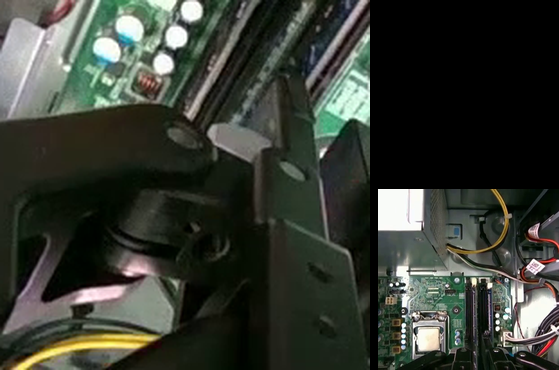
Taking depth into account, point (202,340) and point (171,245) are 3.1 cm apart.
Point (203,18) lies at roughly 19.3 cm from the camera.
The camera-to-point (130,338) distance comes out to 23.2 cm.
